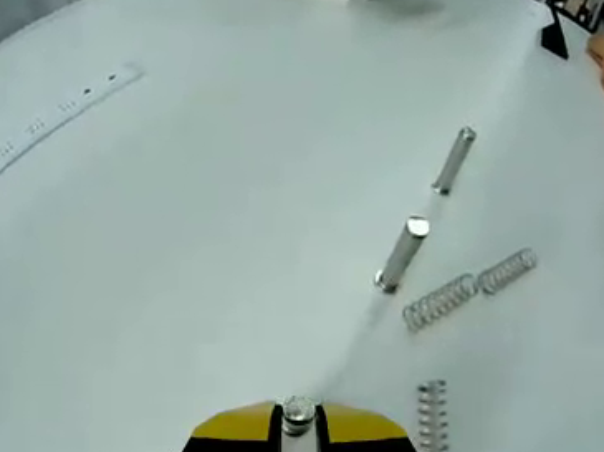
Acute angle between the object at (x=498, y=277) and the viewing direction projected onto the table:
62 degrees
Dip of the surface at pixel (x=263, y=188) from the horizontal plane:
0 degrees
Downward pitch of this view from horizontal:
53 degrees
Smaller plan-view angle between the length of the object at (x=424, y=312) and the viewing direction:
59 degrees
